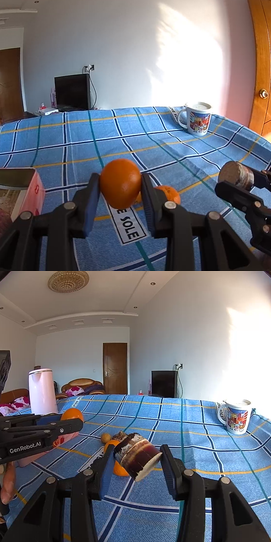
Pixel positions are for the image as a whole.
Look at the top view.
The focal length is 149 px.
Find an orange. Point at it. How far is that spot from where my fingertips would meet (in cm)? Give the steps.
Where the fingertips would meet: at (119, 178), depth ≈ 13.1 cm
Orange: at (120, 183), depth ≈ 10.4 cm
Forward = object depth − fingertip depth = 10.4 − 13.1 = -2.7 cm
Right of the fingertips ≈ 0.1 cm
Down from the fingertips ≈ -0.3 cm
Total distance = √(forward² + right² + down²) = √((-2.7)² + 0.1² + (-0.3)²) = 2.7 cm
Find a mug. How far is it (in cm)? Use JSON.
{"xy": [198, 118], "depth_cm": 41.7}
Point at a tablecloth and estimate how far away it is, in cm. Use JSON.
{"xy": [99, 141], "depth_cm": 39.3}
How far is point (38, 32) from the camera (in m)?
2.22
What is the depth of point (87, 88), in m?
1.54
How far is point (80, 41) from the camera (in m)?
1.60
